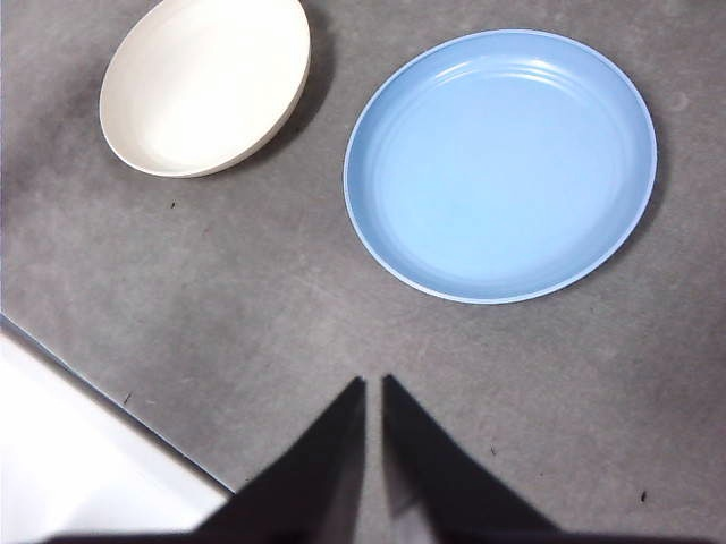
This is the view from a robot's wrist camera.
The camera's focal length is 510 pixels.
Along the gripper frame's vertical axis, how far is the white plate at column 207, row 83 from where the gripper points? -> up by 6.2 centimetres
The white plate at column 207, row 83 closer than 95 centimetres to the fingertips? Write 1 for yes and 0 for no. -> 1
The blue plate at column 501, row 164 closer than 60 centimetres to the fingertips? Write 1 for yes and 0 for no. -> 1
